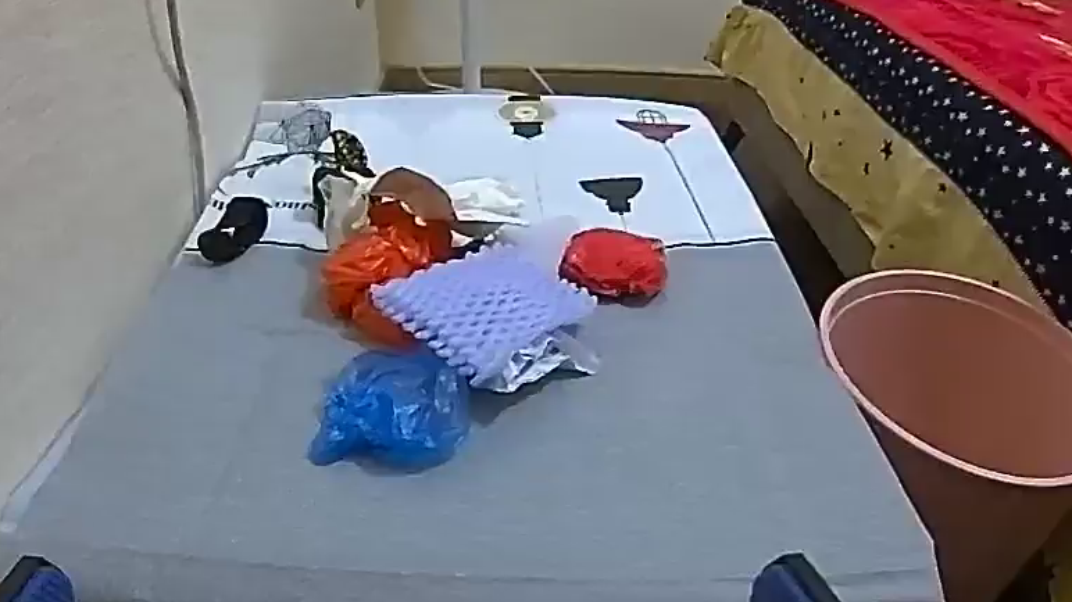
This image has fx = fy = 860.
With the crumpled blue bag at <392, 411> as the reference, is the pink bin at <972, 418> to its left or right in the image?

right

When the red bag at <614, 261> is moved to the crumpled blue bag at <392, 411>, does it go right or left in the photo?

left

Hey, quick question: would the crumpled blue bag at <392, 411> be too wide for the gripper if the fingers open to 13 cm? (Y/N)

N

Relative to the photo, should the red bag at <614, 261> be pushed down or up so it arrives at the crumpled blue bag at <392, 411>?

down

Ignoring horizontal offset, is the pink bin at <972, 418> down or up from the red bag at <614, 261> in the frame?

down

